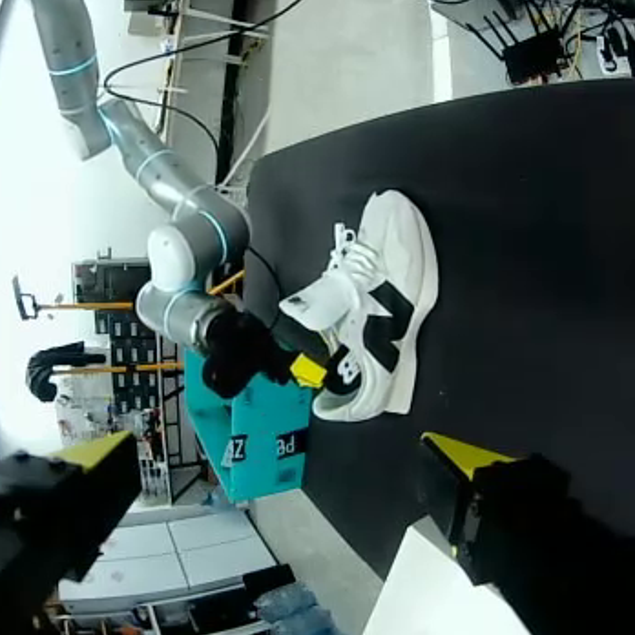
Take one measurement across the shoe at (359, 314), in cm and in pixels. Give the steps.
Real size ≈ 24.4 cm
Endpoints: (359, 223), (359, 420)
Apparent size = 420 − 223 = 197 px
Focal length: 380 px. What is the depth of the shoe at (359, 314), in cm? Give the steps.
Distance = focal length × real size ÷ apparent size = 380 × 24.4 ÷ 197 = 47.1 cm
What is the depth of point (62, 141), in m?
2.759
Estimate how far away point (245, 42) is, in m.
3.106
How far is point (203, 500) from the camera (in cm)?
324.2
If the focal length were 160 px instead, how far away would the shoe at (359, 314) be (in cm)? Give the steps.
Distance = focal length × real size ÷ apparent size = 160 × 24.4 ÷ 197 = 19.8 cm
